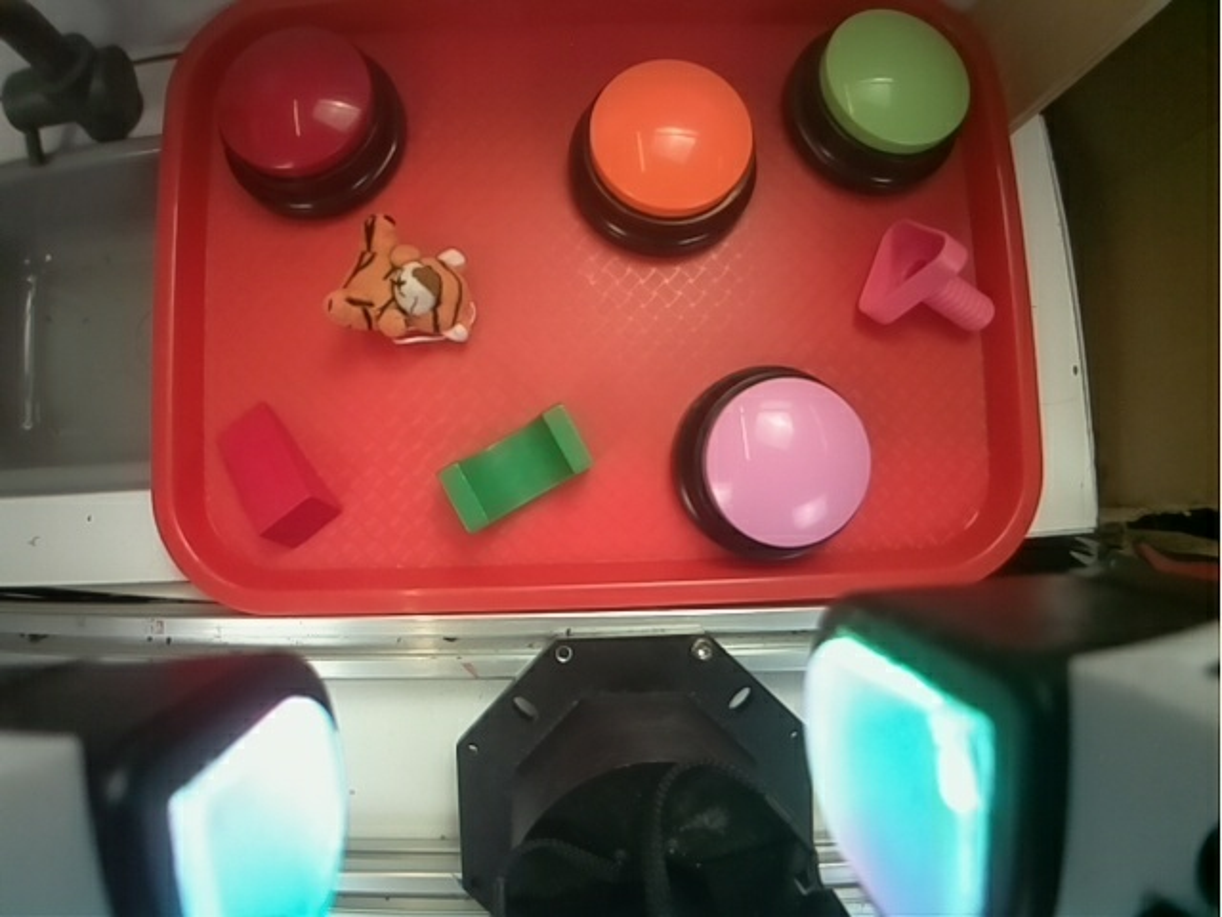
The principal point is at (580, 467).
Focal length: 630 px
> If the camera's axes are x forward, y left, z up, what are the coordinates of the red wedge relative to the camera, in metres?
(0.274, 0.135, -0.002)
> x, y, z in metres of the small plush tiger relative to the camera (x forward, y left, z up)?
(0.259, 0.073, 0.074)
